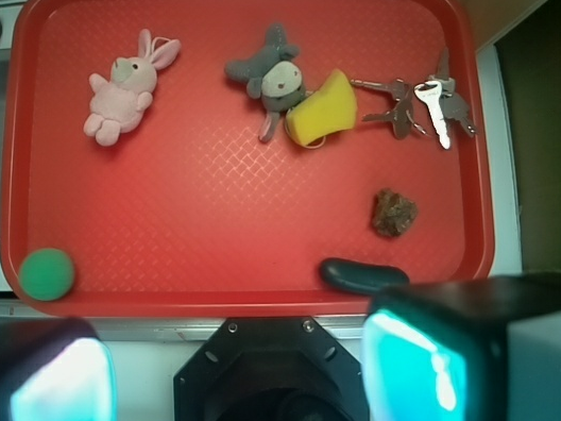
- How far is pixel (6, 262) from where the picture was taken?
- 0.252 meters
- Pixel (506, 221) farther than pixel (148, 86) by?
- 0.056 meters
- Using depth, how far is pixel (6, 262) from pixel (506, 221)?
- 0.433 meters
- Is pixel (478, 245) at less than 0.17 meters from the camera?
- No
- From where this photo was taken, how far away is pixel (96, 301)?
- 0.261 meters
